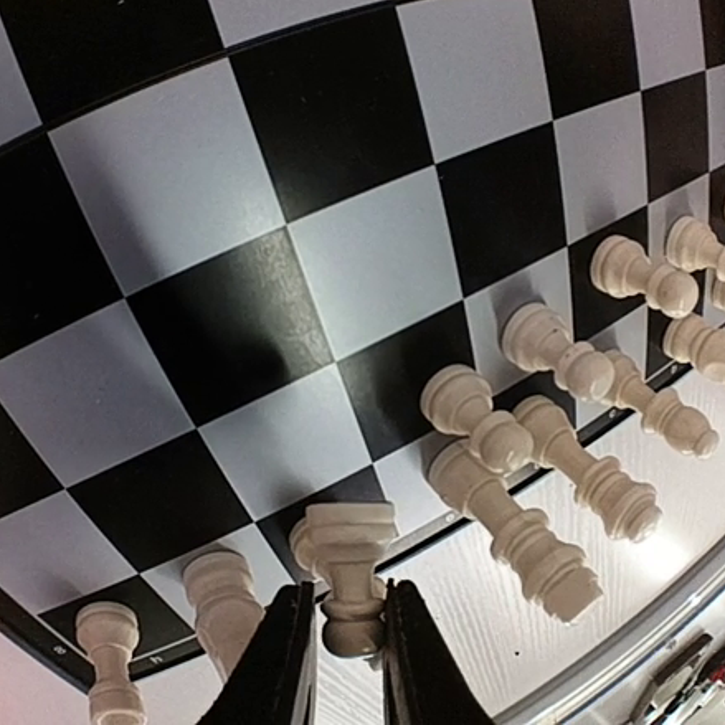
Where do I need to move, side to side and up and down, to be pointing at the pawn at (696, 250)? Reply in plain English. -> To aim the arm at the pawn at (696, 250), jog it 10.0 cm to the right and 4.6 cm up.
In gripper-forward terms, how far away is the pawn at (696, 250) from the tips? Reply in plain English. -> Looking down the gripper's axis, the fingertips are behind the pawn at (696, 250) by 7.3 cm.
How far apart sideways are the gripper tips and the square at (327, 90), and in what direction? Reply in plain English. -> The lateral offset of the square at (327, 90) from the gripper fingertips is 0.3 cm to the left.
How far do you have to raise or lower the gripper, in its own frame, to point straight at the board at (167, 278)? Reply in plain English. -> In the gripper's frame, the vertical correction needed to align with the board at (167, 278) is 5.3 cm up.
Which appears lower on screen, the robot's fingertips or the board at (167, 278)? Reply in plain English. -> The robot's fingertips are lower in the 2D image.
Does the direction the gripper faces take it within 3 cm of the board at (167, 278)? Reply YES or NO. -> NO.
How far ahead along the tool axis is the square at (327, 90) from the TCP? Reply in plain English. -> Depth-wise, along the approach, the square at (327, 90) lies in front of the fingers by 3.9 cm.
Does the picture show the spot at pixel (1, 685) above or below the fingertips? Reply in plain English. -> In the picture, the spot at pixel (1, 685) is below the fingertips.
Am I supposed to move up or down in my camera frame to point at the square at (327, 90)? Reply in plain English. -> From the wrist cam's viewpoint, getting the tool on the square at (327, 90) means going up.
